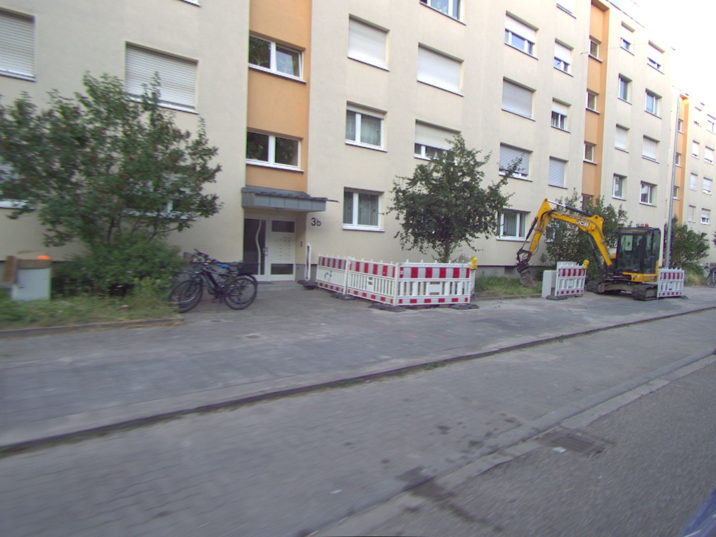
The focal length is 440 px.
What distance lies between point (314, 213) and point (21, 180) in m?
7.94

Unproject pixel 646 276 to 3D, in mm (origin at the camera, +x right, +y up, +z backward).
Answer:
(10265, -270, -15442)

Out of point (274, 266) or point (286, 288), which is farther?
point (274, 266)

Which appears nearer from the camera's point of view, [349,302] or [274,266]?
[349,302]

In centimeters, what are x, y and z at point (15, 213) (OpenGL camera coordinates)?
(-639, 99, -855)

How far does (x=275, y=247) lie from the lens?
14376mm

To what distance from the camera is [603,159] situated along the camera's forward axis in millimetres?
24102

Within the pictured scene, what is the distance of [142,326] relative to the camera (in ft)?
23.8

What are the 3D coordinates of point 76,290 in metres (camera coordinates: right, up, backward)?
(-5.44, -0.41, -8.82)

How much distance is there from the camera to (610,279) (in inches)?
669

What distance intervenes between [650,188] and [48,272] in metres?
31.8

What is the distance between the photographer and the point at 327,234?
14.6 meters

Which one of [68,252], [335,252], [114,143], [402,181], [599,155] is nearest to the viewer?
[114,143]

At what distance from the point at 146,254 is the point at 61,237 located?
2.54 m

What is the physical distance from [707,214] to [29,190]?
5012cm

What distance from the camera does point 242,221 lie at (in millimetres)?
13685

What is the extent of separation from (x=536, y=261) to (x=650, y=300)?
6.83m

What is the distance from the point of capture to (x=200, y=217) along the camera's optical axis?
1233 centimetres

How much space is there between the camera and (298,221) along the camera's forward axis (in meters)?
14.6

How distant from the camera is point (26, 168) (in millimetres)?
8432

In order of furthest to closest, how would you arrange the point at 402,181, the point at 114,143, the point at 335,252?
the point at 402,181, the point at 335,252, the point at 114,143

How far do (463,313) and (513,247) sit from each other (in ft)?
36.9

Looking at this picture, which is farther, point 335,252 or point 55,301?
point 335,252
